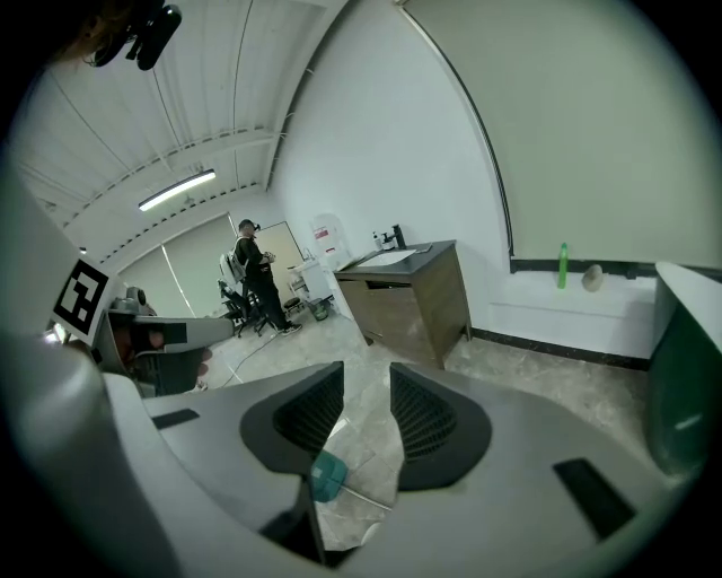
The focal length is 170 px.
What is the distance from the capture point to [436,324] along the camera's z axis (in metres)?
0.857

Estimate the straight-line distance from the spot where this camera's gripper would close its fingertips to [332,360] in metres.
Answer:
1.592

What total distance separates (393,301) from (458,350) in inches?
27.28

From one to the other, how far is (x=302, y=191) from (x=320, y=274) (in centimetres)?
127.3

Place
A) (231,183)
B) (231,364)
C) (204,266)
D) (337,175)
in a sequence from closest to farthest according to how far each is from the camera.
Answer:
(337,175), (231,364), (231,183), (204,266)

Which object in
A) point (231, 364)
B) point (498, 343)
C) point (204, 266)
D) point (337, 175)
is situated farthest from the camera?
point (204, 266)

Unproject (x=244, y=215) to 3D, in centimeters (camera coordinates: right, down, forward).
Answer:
(-280.6, -160.4, 336.0)

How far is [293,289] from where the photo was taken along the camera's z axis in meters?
2.451

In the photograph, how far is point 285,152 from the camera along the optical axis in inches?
82.34

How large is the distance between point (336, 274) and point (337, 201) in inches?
34.89

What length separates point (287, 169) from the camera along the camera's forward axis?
231.1cm

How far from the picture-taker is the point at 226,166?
7.026 ft

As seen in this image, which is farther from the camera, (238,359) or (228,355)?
(228,355)

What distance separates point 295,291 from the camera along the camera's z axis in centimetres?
246.7

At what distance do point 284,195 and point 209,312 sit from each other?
3205 mm

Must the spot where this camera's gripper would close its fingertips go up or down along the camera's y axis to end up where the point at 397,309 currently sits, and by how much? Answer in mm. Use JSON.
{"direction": "down", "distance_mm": 89}

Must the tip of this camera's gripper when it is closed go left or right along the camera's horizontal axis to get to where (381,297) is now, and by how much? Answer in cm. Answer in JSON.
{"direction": "right", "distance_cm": 10.6}

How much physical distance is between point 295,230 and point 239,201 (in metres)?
1.717

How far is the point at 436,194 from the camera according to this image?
2.996ft

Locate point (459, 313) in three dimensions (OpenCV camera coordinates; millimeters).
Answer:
(621, 193, 1021)

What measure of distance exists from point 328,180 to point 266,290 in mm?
1629

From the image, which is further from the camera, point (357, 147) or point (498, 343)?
point (357, 147)

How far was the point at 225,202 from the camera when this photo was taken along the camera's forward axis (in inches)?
120.93

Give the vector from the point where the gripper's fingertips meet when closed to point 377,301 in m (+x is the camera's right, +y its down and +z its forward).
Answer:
(0.084, 0.055, 0.897)

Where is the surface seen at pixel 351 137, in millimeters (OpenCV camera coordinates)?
(-105, -1186, 1133)

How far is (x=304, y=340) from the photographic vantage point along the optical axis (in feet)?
6.746

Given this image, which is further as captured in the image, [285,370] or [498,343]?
[285,370]
